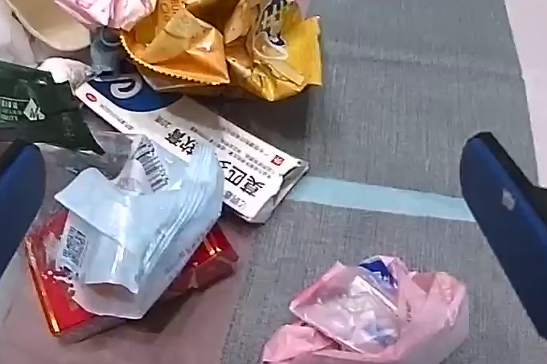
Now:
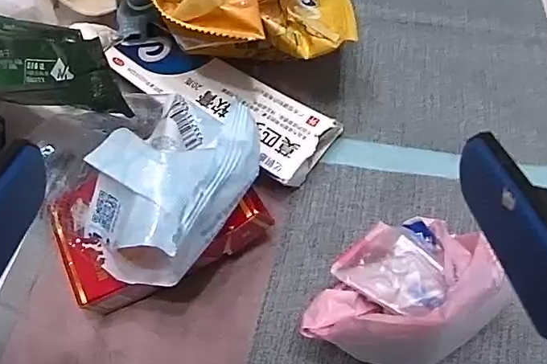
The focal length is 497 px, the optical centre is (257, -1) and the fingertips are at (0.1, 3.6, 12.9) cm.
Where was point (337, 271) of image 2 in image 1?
[295, 309]
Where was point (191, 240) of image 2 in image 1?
[154, 278]
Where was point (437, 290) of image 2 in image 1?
[391, 329]
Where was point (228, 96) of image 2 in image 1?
[195, 134]
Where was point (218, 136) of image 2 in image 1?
[182, 177]
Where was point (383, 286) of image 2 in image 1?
[339, 324]
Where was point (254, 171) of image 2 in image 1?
[217, 211]
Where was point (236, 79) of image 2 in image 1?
[205, 117]
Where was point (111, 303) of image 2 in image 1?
[82, 332]
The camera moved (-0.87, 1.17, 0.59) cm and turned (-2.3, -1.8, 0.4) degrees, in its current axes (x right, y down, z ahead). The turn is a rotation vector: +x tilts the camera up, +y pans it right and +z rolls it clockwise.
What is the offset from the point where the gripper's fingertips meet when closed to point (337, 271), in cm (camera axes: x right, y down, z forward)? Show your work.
In image 1: (295, 309)
Lens distortion: too large to triangulate
Estimated depth ≈ 16.0 cm
Right of the camera ≈ 2.9 cm
Down from the camera ≈ 10.0 cm
Offset = (right, down, depth) - fingertips = (2.9, 10.0, 16.0) - (0.1, 3.6, 12.9) = (2.8, 6.4, 3.1) cm
Between the fingers? no
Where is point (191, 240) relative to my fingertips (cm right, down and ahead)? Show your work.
In image 1: (154, 278)
Lens distortion: too large to triangulate
Estimated depth ≈ 16.0 cm
Right of the camera ≈ -2.3 cm
Down from the camera ≈ 8.5 cm
Offset = (right, down, depth) - fingertips = (-2.3, 8.5, 16.0) - (0.1, 3.6, 12.9) = (-2.4, 4.9, 3.1) cm
Between the fingers? no
